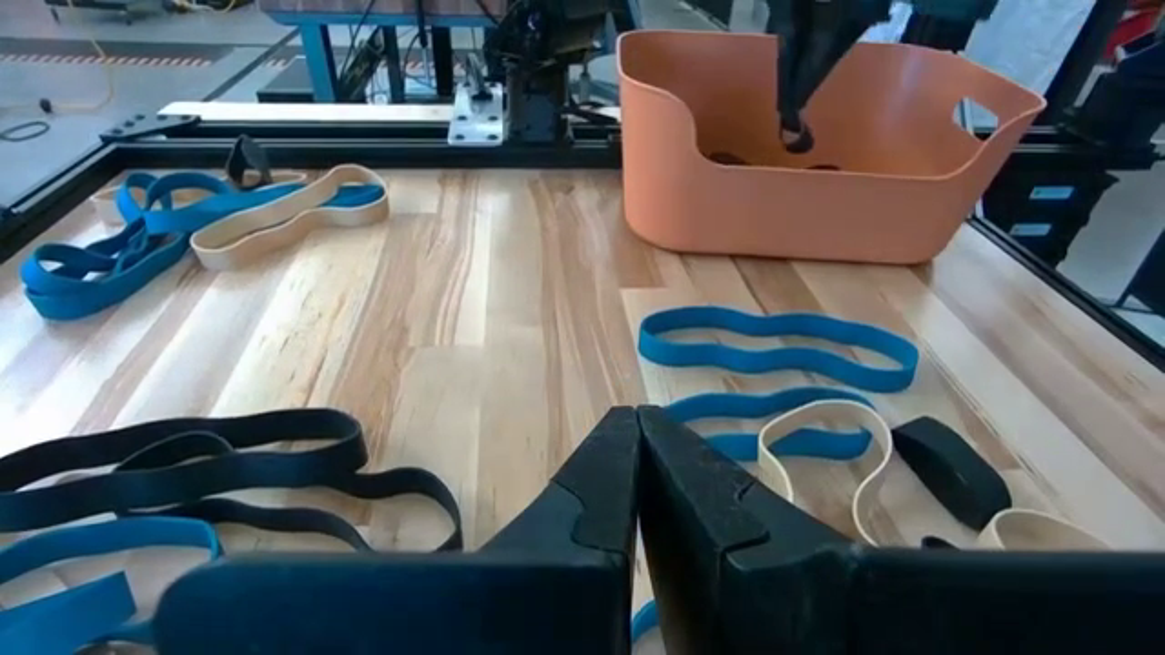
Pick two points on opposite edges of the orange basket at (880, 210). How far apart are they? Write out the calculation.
True size ≈ 25.1 cm
Opposite edges: (623, 137), (1003, 159)
Size in pixels = sqrt((1003 - 623)^2 + (159 - 137)^2) = 381 px
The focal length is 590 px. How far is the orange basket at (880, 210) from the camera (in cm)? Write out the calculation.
Distance = focal length * true size / size in pixels = 590 * 25.1 / 381 = 38.9 cm
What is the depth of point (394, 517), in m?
0.25
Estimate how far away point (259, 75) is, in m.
3.66
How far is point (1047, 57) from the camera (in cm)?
205.5
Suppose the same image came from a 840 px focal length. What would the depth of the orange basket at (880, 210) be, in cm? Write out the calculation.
Distance = focal length * true size / size in pixels = 840 * 25.1 / 381 = 55.3 cm
